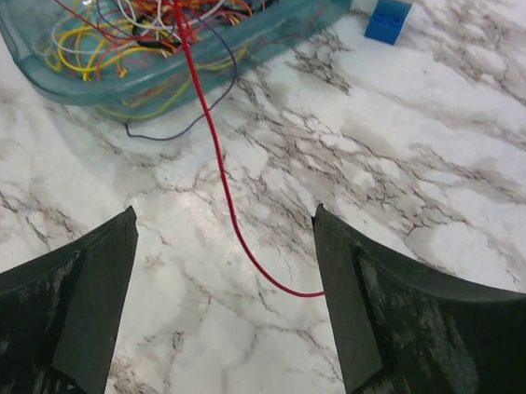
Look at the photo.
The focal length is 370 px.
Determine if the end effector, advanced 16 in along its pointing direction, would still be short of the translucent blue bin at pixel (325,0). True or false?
False.

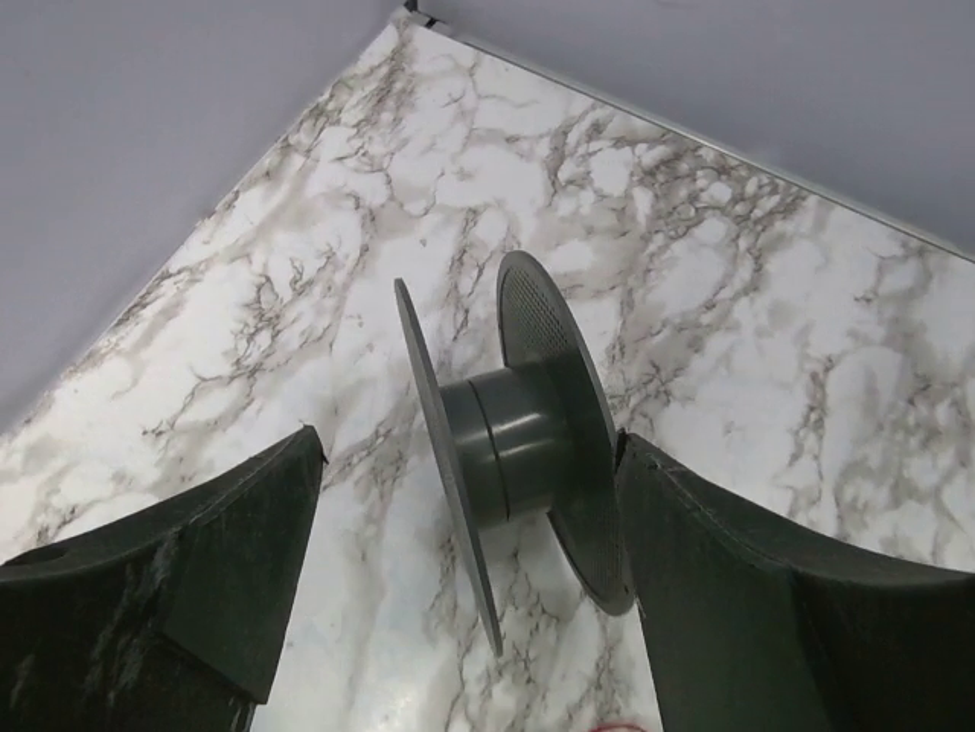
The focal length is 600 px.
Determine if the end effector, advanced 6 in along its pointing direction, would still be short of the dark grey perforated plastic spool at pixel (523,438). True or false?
False.

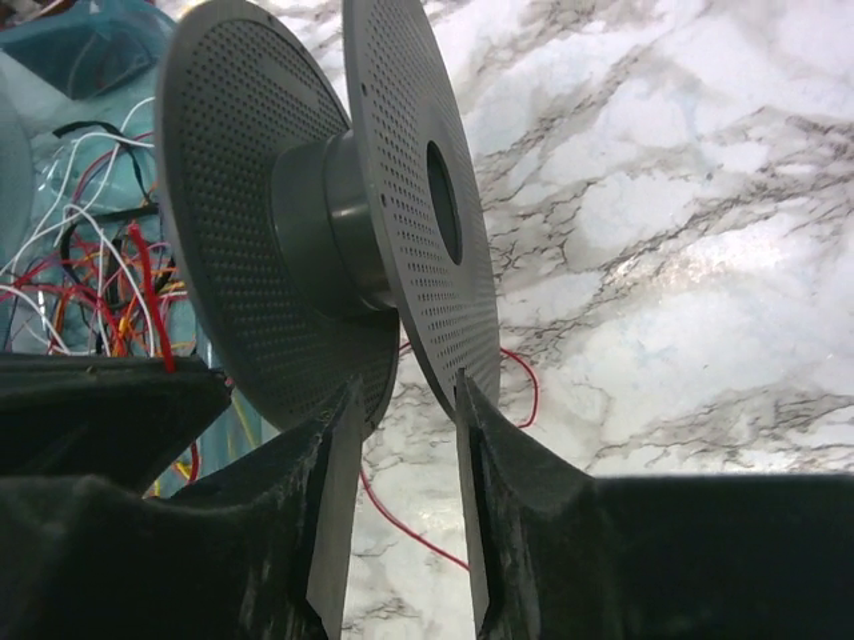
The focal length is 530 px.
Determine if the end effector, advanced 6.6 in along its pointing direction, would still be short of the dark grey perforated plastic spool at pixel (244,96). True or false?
False.

